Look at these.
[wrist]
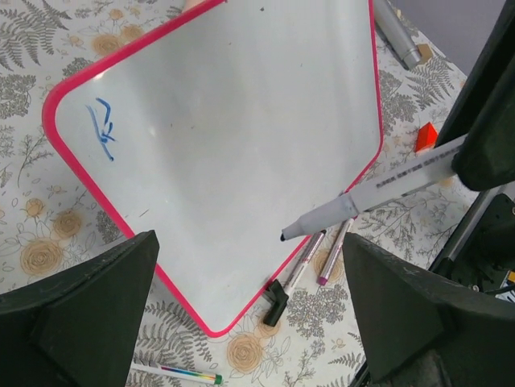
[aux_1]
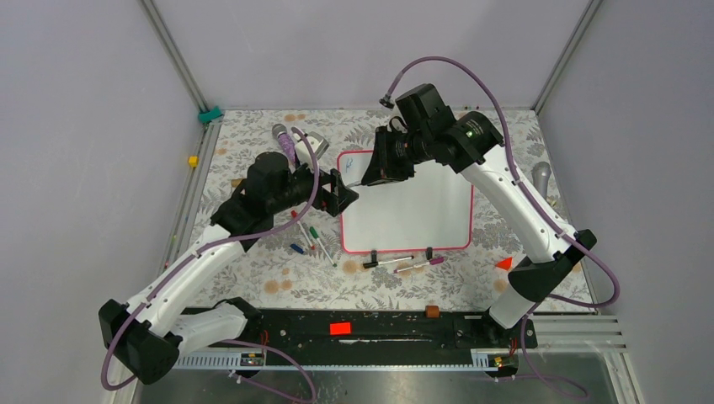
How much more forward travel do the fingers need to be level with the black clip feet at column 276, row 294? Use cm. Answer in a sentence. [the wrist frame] The black clip feet at column 276, row 294 is 8.4 centimetres ahead.
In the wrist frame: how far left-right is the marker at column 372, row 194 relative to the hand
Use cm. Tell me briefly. Probably 4.2 centimetres right.
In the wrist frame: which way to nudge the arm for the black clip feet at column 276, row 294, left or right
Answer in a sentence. That's right.
